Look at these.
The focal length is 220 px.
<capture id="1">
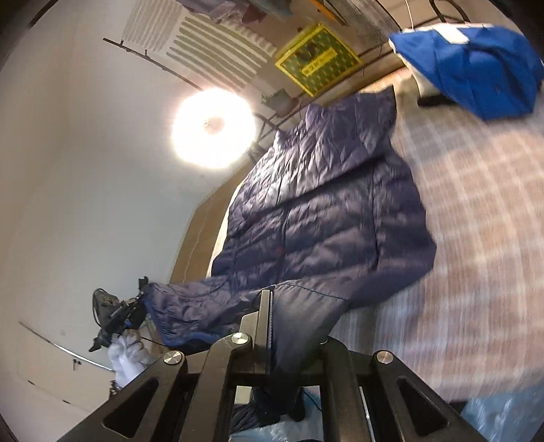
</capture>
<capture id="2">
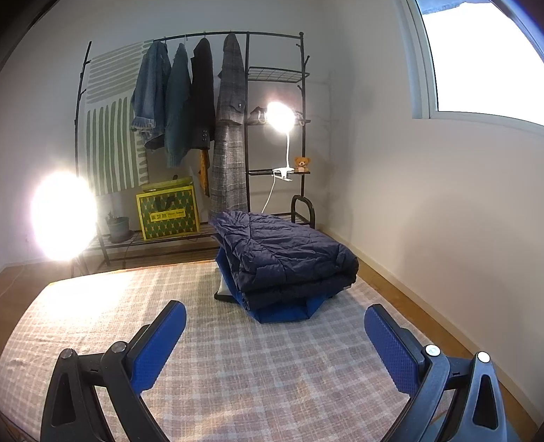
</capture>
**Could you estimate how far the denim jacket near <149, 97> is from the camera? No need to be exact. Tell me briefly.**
Somewhere near 76 centimeters.

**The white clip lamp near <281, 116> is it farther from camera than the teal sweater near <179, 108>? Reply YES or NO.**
YES

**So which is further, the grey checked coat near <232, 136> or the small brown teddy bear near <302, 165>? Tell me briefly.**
the small brown teddy bear

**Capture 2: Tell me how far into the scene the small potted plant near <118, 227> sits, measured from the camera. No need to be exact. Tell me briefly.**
Somewhere near 110 centimeters.

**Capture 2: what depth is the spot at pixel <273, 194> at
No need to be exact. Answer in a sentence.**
The depth is 173 centimeters.

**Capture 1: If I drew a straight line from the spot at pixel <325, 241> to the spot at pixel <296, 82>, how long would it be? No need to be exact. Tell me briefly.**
About 99 centimeters apart.

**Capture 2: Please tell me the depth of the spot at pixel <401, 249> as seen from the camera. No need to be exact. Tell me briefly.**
107 centimeters, roughly.

